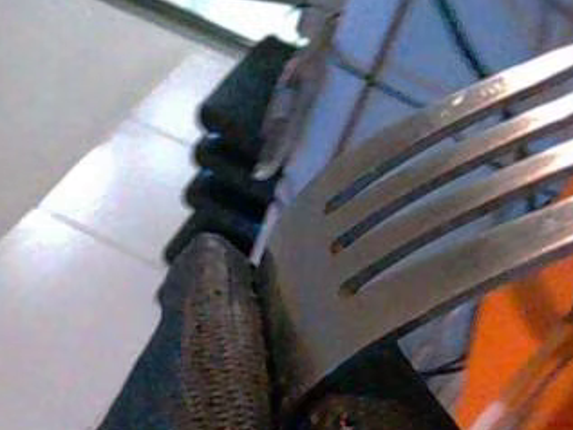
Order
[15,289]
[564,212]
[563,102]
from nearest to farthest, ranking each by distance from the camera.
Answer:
1. [564,212]
2. [563,102]
3. [15,289]

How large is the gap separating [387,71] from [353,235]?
491 mm

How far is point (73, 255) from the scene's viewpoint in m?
1.070

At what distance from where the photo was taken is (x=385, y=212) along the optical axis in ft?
0.272

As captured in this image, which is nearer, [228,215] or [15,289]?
[228,215]

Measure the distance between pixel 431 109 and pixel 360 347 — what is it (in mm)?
42

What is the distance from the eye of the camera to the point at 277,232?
0.091 meters

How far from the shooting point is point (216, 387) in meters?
0.064

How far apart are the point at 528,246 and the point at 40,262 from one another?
1.057 m

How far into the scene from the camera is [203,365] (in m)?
0.066

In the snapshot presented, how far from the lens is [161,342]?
7.1cm

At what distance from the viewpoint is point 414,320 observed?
0.068 m

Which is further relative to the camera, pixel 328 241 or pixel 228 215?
pixel 228 215

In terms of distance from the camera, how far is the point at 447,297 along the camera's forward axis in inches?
2.65

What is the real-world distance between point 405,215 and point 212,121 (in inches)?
26.77

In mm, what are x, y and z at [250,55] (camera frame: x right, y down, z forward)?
(-43, -182, 817)

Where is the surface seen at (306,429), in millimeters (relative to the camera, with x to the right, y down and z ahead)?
(2, 19, 66)

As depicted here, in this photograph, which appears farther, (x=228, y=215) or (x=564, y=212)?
(x=228, y=215)

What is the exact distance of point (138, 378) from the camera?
0.223ft

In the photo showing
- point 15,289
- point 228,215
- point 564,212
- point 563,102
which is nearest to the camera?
point 564,212

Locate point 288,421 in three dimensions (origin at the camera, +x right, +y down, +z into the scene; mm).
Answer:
(0, 19, 68)

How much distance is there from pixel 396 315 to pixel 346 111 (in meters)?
0.524
